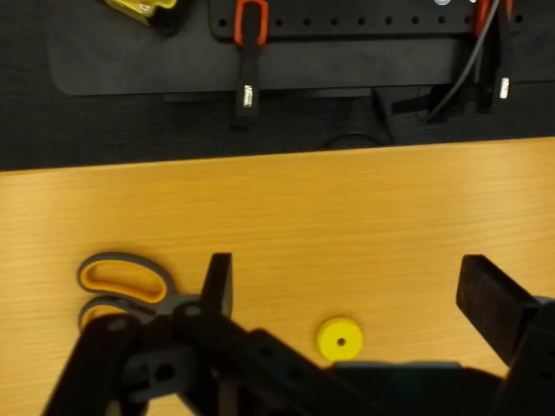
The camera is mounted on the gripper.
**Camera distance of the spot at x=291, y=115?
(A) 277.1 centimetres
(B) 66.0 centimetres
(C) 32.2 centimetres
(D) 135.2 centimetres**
(D)

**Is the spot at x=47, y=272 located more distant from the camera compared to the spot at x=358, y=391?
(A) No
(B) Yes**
(B)

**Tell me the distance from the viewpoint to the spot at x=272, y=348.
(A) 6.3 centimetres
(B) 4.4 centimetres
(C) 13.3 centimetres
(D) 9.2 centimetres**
(D)

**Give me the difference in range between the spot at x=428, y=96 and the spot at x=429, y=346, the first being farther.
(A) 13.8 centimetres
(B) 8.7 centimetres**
(A)

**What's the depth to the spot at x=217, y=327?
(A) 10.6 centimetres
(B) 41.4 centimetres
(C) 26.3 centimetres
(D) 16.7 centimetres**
(A)

